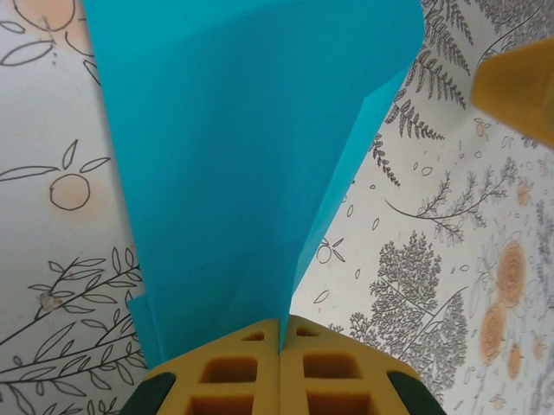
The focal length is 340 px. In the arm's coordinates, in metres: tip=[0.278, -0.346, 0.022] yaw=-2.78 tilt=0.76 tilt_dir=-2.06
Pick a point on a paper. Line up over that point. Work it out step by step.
Paper: pixel (242, 156)
Where the gripper would land: (255, 322)
Gap right in the image: about -0.006 m
Gap up in the image: about 0.050 m
Image right, in the arm's axes = (cos(yaw), sin(yaw)) = (cos(-2.78), sin(-2.78)) = (-0.935, -0.354)
Image up, in the arm's axes = (-sin(yaw), cos(yaw)) = (0.354, -0.935)
Move = gap right * image right + gap up * image up = -0.006 * (-0.935, -0.354) + 0.050 * (0.354, -0.935) = (0.023, -0.045) m
Target = tip + move = (0.278, -0.346) + (0.023, -0.045) = (0.301, -0.391) m
Distance to move = sqrt(0.023^2 + (-0.045)^2) = 0.051 m
Lined up before moving (within 0.02 m)? 0.051 >= 0.02, so no
